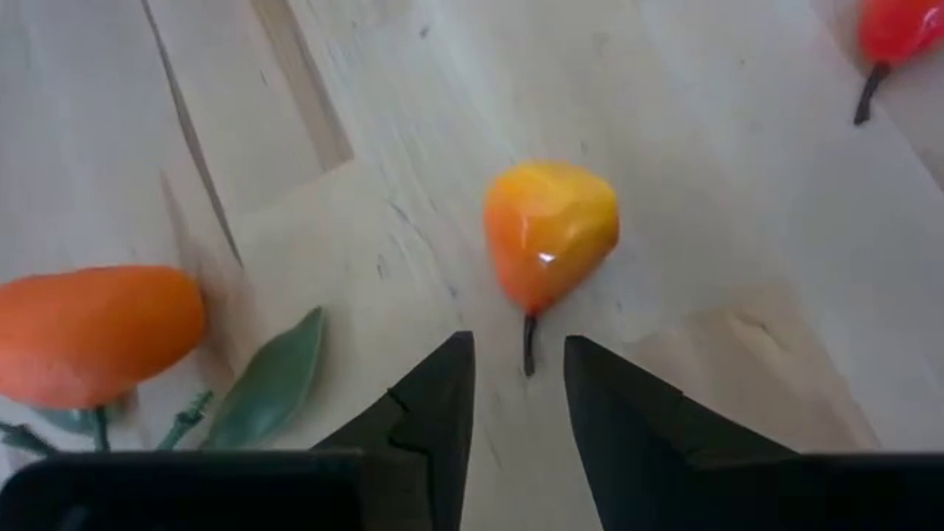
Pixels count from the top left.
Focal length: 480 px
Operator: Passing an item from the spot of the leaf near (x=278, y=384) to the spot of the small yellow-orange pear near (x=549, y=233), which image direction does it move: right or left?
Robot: Right
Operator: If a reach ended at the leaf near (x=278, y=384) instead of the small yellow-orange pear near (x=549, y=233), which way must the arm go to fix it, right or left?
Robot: Right
